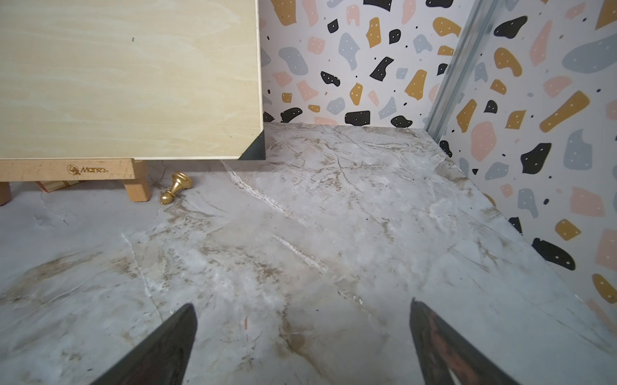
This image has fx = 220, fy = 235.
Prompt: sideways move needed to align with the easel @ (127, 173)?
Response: left 19.4 centimetres

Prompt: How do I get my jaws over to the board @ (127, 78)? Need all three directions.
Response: left 18.1 centimetres / up 8.6 centimetres / forward 18.0 centimetres

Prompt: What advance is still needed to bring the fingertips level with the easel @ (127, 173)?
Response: about 15.5 centimetres

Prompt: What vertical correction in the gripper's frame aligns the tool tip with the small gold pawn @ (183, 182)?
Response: down 2.4 centimetres

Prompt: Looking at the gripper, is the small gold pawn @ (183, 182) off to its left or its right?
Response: left

